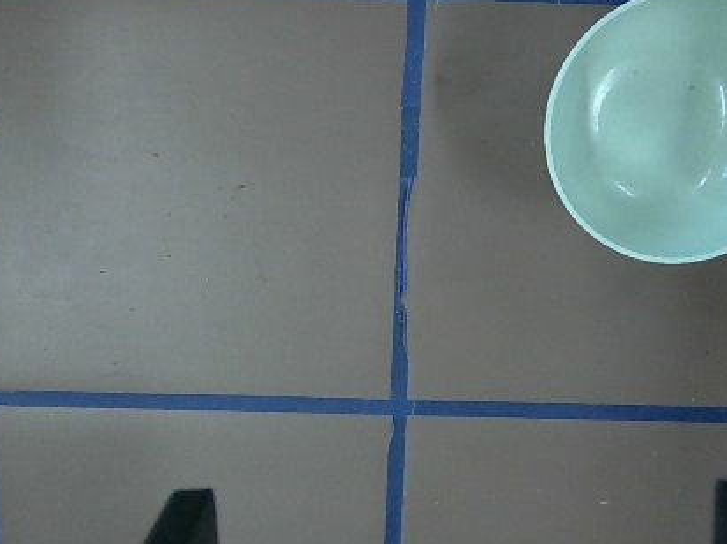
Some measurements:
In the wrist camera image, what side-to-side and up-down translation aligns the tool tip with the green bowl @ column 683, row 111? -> right: 14.4 centimeters, up: 7.8 centimeters
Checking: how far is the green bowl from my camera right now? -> approx. 45.2 centimeters
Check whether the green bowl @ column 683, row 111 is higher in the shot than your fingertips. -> yes
